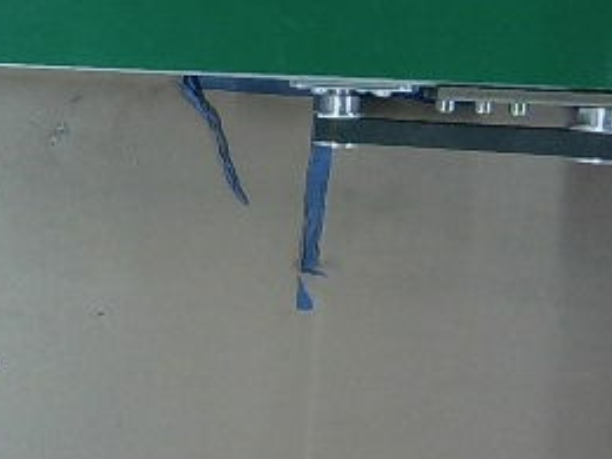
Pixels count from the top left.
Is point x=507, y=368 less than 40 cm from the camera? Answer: No
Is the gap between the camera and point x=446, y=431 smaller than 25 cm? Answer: No
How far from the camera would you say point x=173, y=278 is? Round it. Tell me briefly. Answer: I'd estimate 50 cm.
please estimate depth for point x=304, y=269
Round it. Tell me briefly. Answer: Maybe 50 cm.
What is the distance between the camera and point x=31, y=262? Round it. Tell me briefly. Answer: Close to 49 cm.
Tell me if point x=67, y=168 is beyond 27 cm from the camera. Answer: Yes
